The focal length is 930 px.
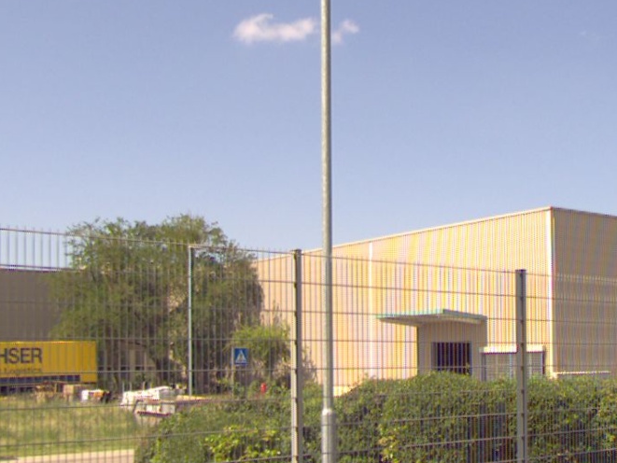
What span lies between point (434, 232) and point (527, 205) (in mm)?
7634

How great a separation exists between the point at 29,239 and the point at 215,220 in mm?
69622

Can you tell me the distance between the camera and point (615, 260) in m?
52.3

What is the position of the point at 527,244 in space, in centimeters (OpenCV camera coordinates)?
(1204, 67, 5069)

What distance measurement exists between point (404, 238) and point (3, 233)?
54.2 metres

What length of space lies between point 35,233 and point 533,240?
154ft

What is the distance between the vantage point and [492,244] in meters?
52.8

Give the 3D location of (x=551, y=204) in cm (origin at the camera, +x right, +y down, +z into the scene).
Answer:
(1302, -133, 4965)

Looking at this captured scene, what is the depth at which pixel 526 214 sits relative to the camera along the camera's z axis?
50.9 meters

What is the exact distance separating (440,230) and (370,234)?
261 inches

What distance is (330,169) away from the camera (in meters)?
7.13

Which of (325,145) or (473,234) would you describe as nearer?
(325,145)

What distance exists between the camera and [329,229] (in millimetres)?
7108

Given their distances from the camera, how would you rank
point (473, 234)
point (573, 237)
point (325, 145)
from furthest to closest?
point (473, 234) > point (573, 237) > point (325, 145)

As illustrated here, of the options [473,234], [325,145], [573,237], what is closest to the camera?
[325,145]

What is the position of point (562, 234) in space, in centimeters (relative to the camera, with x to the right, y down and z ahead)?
(1369, 17, 4980)

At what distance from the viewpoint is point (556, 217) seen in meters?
49.6

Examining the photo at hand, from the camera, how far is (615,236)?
5248cm

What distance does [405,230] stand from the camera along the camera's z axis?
5896 cm

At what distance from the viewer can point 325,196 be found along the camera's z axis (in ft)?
23.2

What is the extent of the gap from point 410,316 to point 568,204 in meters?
11.4
